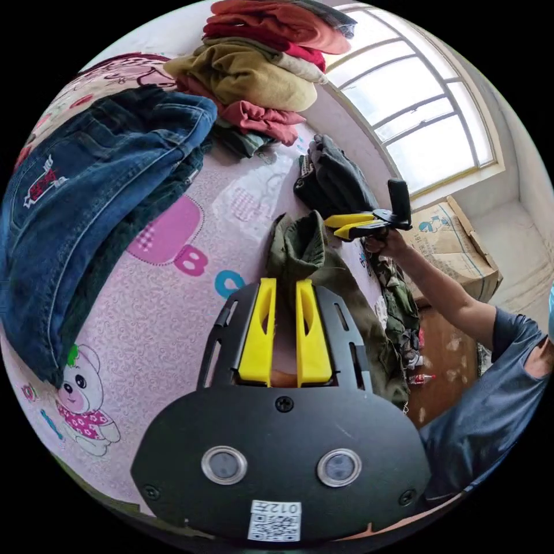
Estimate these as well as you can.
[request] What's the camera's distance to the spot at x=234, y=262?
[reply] 26 cm.
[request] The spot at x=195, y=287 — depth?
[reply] 20 cm.
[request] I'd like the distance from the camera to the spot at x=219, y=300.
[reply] 22 cm.
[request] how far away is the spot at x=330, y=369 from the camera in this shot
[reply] 7 cm.
